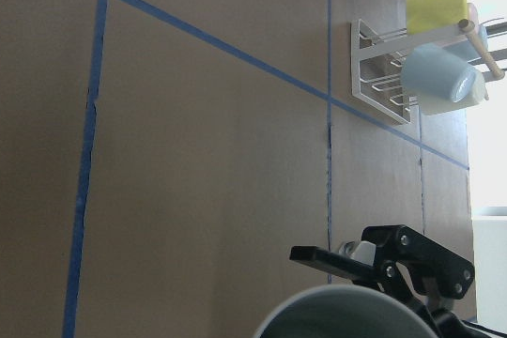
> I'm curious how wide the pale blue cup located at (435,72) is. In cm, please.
6.8 centimeters
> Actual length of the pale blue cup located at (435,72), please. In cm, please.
Approximately 10.7 centimeters.
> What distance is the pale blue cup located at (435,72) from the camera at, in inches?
The pale blue cup located at (435,72) sits about 25.9 inches away.
